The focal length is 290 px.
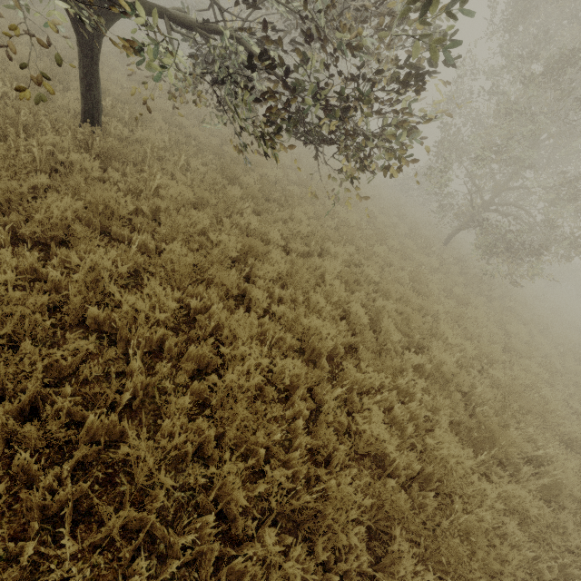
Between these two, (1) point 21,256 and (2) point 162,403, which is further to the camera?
(1) point 21,256

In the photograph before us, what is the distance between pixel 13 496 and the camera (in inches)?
83.4

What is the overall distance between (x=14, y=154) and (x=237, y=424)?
5.09 metres

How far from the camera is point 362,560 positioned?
2.60m

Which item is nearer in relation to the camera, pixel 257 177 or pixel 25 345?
pixel 25 345

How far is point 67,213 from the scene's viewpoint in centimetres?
381

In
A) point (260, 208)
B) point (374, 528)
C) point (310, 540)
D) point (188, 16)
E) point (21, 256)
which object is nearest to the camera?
point (310, 540)

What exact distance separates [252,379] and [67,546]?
6.60 ft

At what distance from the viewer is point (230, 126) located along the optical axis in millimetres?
13164

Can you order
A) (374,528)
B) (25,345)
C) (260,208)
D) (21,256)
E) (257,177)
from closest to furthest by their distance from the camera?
(25,345), (374,528), (21,256), (260,208), (257,177)

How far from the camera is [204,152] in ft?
29.7

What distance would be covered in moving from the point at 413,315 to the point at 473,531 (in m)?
3.92

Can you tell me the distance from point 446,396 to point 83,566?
17.3ft

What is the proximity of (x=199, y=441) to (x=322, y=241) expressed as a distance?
5951mm

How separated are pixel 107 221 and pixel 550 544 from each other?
7.71 m

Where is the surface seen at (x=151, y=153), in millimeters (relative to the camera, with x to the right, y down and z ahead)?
(-3232, -3169, 6738)

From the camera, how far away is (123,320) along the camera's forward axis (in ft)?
10.2

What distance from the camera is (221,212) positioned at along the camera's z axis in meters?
6.43

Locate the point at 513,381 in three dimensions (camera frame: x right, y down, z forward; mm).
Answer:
(4990, 2043, 6504)

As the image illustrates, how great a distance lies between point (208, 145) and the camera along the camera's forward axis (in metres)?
10.4

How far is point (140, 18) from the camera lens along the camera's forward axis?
354cm

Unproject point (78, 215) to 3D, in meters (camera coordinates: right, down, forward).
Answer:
(-3.20, -1.13, 4.38)
